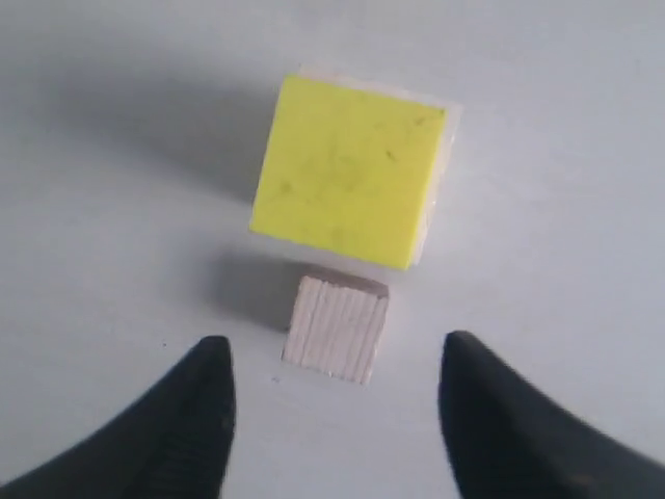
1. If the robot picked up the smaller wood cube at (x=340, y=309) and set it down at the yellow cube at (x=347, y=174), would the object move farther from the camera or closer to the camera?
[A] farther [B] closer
[B]
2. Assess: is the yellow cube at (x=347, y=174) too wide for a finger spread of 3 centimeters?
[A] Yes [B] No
[A]
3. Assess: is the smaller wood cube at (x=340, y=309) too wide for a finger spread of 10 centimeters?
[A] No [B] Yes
[A]
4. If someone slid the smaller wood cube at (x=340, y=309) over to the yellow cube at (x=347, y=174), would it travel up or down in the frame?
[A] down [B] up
[B]
